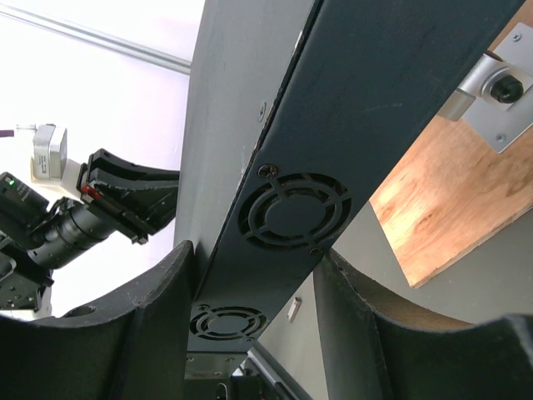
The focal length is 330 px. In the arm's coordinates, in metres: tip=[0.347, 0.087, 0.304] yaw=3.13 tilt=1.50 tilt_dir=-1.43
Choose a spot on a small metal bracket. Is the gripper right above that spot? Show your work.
Small metal bracket: pixel (500, 122)
Spot straight below the gripper: (258, 247)
Gap right in the image ~ 0.015 m
Gap up in the image ~ 0.181 m
Image right, in the arm's axes = (cos(yaw), sin(yaw)) = (cos(3.13), sin(3.13)) = (-1.000, 0.012)
Image up, in the arm's axes = (-sin(yaw), cos(yaw)) = (-0.012, -1.000)
Move = gap right * image right + gap up * image up = 0.015 * (-1.000, 0.012) + 0.181 * (-0.012, -1.000) = (-0.017, -0.181) m
New position = tip + move = (0.347, 0.087) + (-0.017, -0.181) = (0.330, -0.094) m
Length of the move = sqrt((-0.017)**2 + (-0.181)**2) = 0.182 m
Lined up (within 0.02 m)? 0.182 >= 0.02, so no
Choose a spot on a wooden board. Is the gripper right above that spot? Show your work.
Wooden board: pixel (452, 192)
Spot straight below the gripper: (258, 247)
Gap right in the image ~ -0.059 m (measured parallel to the ground, though from here the point appears right of the landing spot)
Gap up in the image ~ 0.140 m
Image right, in the arm's axes = (cos(yaw), sin(yaw)) = (cos(3.13), sin(3.13)) = (-1.000, 0.012)
Image up, in the arm's axes = (-sin(yaw), cos(yaw)) = (-0.012, -1.000)
Move = gap right * image right + gap up * image up = -0.059 * (-1.000, 0.012) + 0.140 * (-0.012, -1.000) = (0.057, -0.141) m
New position = tip + move = (0.347, 0.087) + (0.057, -0.141) = (0.404, -0.054) m
Length of the move = sqrt(0.057**2 + (-0.141)**2) = 0.152 m
Lined up (within 0.02 m)? 0.152 >= 0.02, so no
